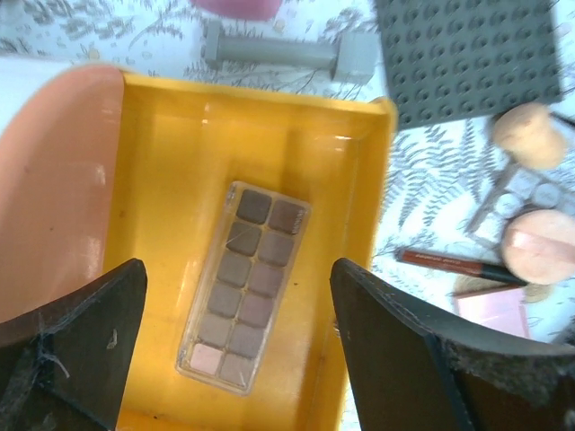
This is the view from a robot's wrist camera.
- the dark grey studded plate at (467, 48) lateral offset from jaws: right 18 centimeters
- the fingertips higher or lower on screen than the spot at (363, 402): higher
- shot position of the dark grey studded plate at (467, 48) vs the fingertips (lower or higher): higher
